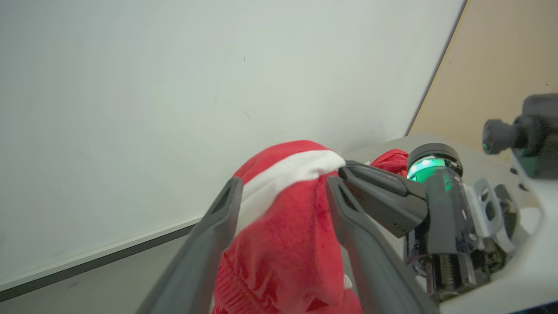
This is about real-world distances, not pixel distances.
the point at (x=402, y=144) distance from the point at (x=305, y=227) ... 92.4 cm
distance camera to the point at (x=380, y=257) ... 6.5 cm
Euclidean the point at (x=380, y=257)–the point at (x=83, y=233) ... 76.8 cm
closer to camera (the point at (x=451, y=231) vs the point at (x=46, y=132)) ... The point at (x=451, y=231)
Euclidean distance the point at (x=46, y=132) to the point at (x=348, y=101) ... 102.2 cm
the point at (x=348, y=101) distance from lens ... 99.6 cm
